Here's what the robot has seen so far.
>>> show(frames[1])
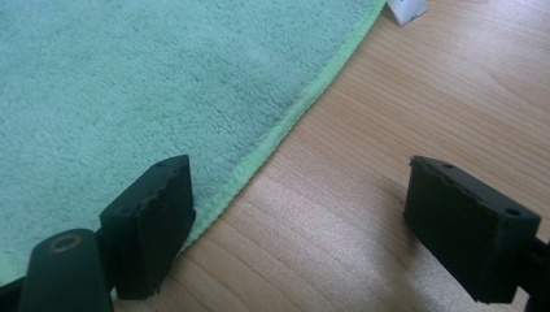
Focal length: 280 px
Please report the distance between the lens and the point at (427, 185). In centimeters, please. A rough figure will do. 8
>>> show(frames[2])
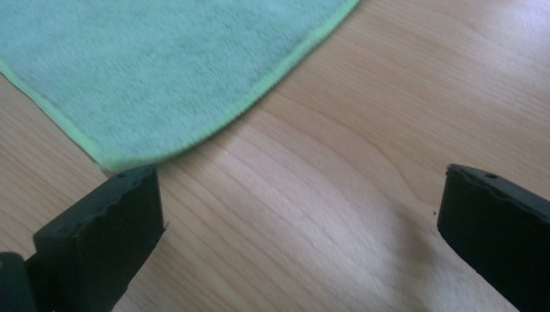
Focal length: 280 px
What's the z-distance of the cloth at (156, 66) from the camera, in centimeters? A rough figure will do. 15
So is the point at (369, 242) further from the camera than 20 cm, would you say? No.
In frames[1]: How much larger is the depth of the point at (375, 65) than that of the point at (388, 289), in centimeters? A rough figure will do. 4
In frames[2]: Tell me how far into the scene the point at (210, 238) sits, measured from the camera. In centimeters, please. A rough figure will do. 11
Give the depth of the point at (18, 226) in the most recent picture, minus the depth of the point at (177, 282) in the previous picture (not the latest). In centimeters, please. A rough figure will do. 2
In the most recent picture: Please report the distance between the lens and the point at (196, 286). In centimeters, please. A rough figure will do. 10
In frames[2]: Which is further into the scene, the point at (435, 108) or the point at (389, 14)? point at (389, 14)
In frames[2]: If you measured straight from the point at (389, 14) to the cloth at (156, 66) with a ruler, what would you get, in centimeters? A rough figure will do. 14
